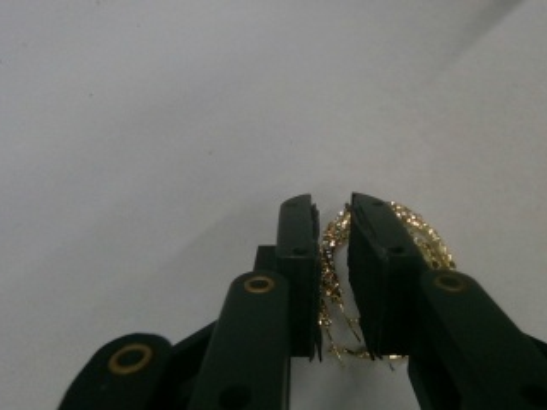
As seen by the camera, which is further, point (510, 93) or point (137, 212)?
point (510, 93)

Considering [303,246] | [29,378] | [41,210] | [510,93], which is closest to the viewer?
[303,246]

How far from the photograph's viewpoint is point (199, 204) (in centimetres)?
12.6

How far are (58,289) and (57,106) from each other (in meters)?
0.070

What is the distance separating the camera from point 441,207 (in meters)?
0.125

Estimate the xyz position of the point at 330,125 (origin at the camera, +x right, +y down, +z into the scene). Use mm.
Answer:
(22, -30, 139)

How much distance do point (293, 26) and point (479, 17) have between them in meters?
0.086

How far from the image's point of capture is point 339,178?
0.426 feet

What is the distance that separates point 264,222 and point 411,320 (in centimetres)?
6.0

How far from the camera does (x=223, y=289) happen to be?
11.4cm

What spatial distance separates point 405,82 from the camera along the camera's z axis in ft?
0.486

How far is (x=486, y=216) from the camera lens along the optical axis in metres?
0.124

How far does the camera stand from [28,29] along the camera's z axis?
15.8cm

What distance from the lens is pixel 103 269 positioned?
117mm

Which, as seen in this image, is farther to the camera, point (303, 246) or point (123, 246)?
point (123, 246)

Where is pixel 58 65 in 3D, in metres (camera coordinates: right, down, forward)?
(-0.085, -0.055, 0.151)

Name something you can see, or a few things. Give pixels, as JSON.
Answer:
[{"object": "gold chain", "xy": [332, 257]}]

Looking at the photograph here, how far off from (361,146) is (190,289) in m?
0.078
